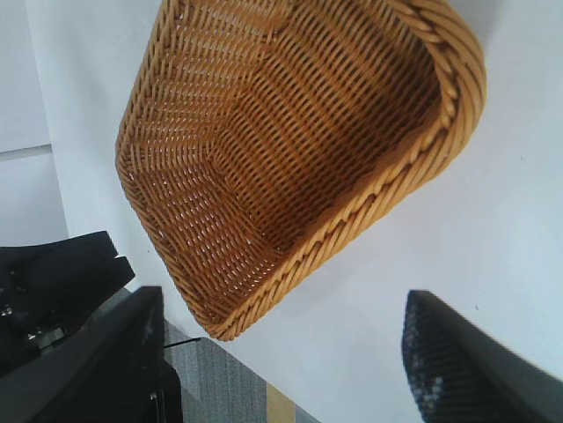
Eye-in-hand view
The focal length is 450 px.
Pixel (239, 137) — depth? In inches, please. Around 14.8 inches
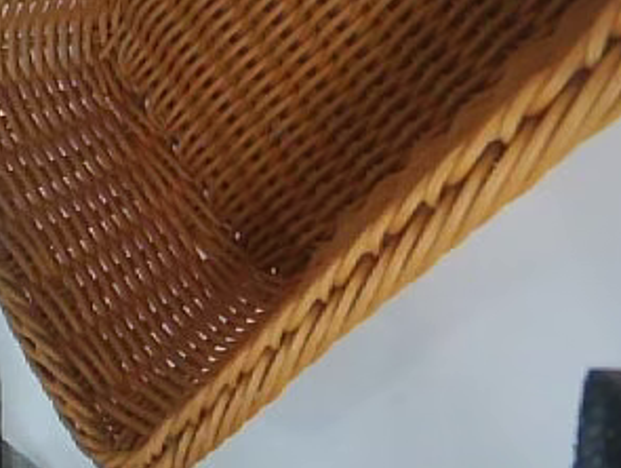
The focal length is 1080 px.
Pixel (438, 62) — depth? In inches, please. Around 12.1 inches
